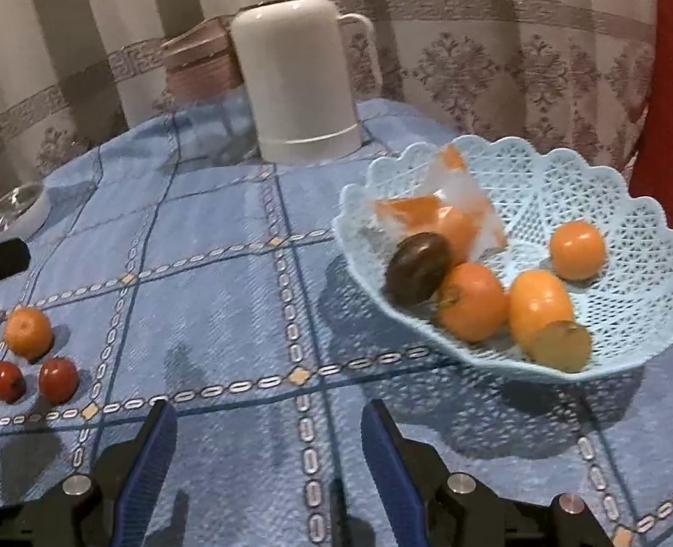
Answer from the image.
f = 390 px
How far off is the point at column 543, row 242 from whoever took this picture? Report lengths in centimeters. 26.2 centimeters
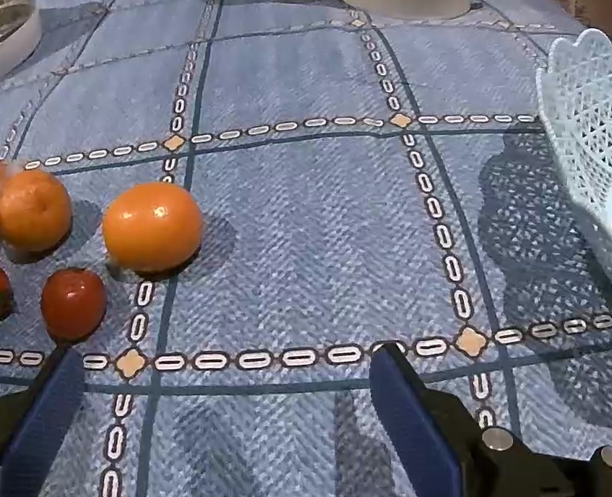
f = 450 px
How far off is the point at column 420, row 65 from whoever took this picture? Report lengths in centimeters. 26.6 centimeters
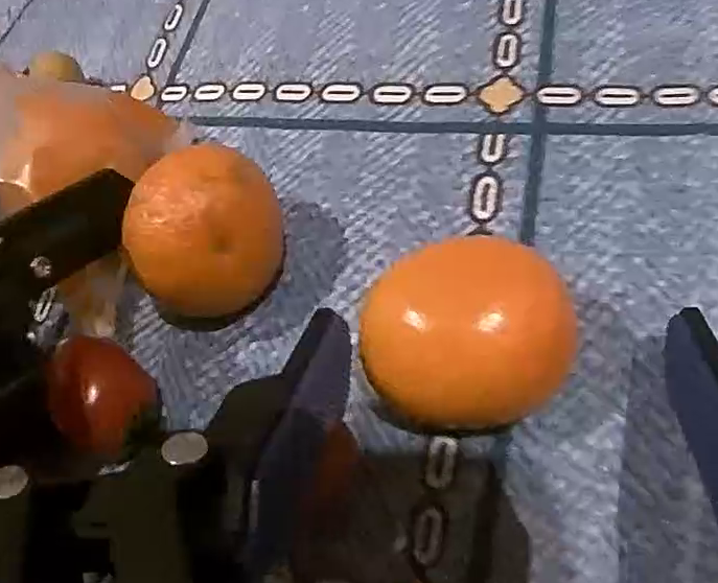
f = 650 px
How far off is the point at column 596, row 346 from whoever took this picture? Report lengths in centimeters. 13.0 centimeters
